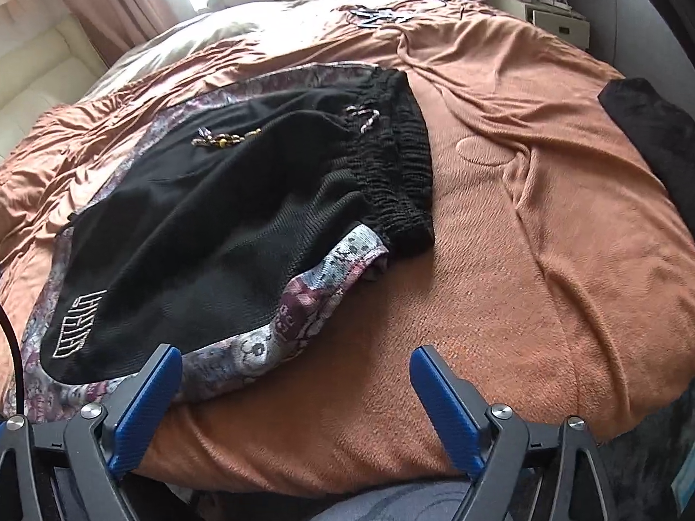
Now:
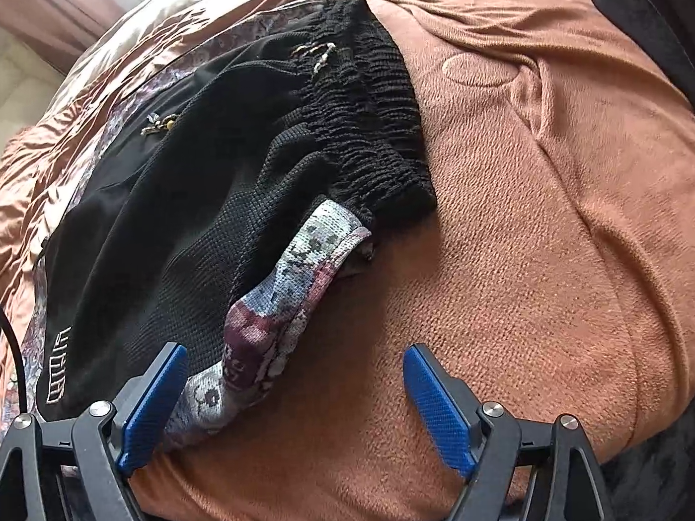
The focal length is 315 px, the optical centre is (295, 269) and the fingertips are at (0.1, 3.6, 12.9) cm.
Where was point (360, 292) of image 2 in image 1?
[373, 292]
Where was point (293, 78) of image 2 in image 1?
[344, 132]
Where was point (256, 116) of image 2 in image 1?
[311, 155]
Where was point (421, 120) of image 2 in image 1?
[432, 184]
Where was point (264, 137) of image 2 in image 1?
[317, 173]
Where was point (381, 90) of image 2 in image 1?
[407, 156]
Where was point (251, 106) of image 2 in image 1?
[307, 146]
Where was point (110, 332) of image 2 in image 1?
[150, 297]
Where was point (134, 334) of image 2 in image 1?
[178, 299]
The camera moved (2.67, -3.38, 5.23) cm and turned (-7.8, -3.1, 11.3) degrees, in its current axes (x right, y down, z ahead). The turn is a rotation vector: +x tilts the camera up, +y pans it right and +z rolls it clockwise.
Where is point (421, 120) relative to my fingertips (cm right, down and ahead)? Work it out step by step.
Match in image 1: (432, 184)
Lens distortion: too large to triangulate
Estimated depth ≈ 13.6 cm
Right of the camera ≈ 6.3 cm
Down from the camera ≈ -7.5 cm
From the fingertips = (right, down, depth) - fingertips = (6.3, -7.5, 13.6) - (0.1, 3.6, 12.9) = (6.2, -11.1, 0.7) cm
Would closing now pinch that exact spot? no
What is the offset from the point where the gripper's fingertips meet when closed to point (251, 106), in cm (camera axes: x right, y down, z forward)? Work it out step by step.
Match in image 1: (307, 146)
Lens distortion: too large to triangulate
Estimated depth ≈ 15.0 cm
Right of the camera ≈ -2.4 cm
Down from the camera ≈ -8.7 cm
From the fingertips = (right, down, depth) - fingertips = (-2.4, -8.7, 15.0) - (0.1, 3.6, 12.9) = (-2.5, -12.3, 2.1) cm
Would closing now pinch that exact spot? no
